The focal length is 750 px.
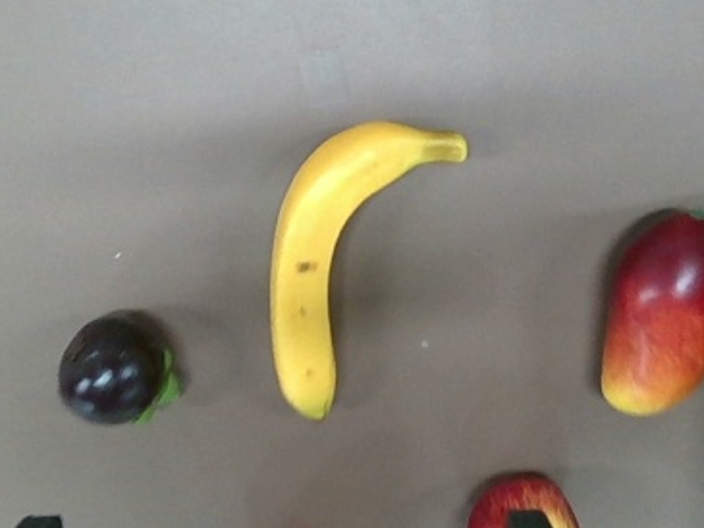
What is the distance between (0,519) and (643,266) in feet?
1.457

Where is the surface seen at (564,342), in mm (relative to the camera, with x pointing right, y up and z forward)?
(131, -48, 465)

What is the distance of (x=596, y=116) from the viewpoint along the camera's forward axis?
422 millimetres

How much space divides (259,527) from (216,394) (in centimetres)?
10.2

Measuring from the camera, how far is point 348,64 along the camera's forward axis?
0.414 m

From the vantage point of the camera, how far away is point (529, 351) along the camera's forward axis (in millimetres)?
467

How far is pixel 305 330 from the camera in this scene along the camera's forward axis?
1.387ft

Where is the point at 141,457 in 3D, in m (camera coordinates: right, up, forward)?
(-0.138, -0.127, 0.491)

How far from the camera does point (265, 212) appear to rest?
0.440 metres

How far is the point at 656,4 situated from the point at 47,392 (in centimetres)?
43.0

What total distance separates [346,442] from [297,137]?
0.652ft

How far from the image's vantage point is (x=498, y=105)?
0.420 metres

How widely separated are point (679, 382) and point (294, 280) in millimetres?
221

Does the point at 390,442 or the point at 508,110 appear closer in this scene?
the point at 508,110

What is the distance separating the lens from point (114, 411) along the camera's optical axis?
422mm

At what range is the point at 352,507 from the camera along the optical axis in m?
0.501

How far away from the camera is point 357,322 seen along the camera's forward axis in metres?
0.461

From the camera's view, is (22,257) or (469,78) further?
(22,257)

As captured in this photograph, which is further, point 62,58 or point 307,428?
point 307,428

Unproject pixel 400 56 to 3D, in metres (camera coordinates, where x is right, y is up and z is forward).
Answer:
(0.027, 0.115, 0.412)

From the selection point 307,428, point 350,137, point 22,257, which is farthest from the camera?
point 307,428

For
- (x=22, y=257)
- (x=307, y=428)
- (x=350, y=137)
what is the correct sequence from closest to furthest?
(x=350, y=137) → (x=22, y=257) → (x=307, y=428)

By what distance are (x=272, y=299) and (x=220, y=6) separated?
0.538 feet
